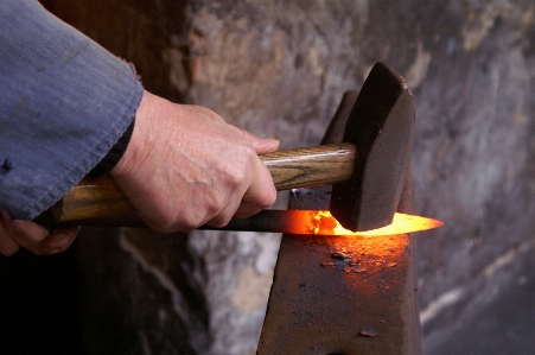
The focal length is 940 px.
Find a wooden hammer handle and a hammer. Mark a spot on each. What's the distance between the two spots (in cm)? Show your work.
Wooden hammer handle: at (276, 165), depth ≈ 67.9 cm
Hammer: at (306, 166), depth ≈ 68.5 cm
Difference in the image plane ≈ 2.2 cm
Depth difference = 68.5 - 67.9 = 0.6 cm
Straight-line distance = √(difference in the image plane² + depth difference²) = √(2.2² + 0.6²) = 2.3 cm
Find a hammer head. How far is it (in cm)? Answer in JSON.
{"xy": [376, 152], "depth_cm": 67.5}
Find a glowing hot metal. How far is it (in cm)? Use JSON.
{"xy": [322, 224], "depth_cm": 71.3}
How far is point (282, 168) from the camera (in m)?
0.681
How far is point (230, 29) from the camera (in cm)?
86.5
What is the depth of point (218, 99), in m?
0.880
